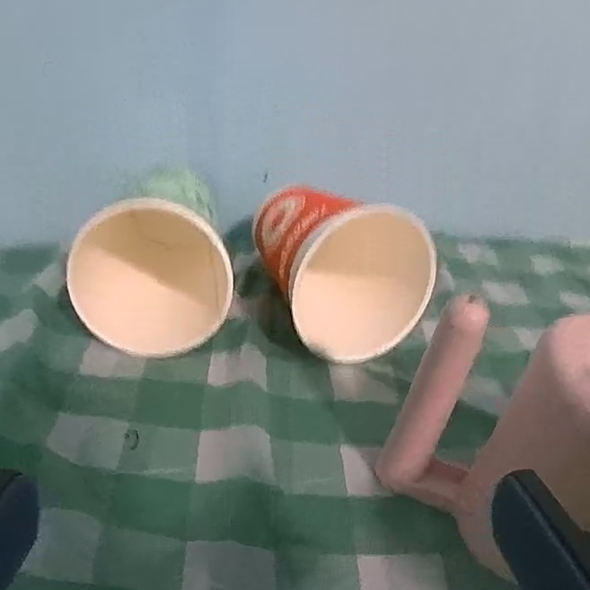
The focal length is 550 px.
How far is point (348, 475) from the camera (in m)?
0.240
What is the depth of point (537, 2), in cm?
34.5
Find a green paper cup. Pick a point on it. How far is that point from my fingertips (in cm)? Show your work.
Where the fingertips would meet: at (260, 455), depth: about 13.1 cm
Green paper cup: at (150, 281), depth: about 31.9 cm
Forward = object depth - fingertip depth = 31.9 - 13.1 = 18.8 cm
Right of the fingertips: about -6.5 cm
Down from the fingertips: about -5.3 cm
Straight-line distance = sqrt(forward^2 + right^2 + down^2) = sqrt(18.8^2 + (-6.5)^2 + (-5.3)^2) = 20.6 cm
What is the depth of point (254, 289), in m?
0.357
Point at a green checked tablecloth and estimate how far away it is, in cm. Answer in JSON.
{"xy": [231, 568], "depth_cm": 19.5}
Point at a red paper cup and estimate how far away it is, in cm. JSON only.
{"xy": [352, 277], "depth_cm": 33.6}
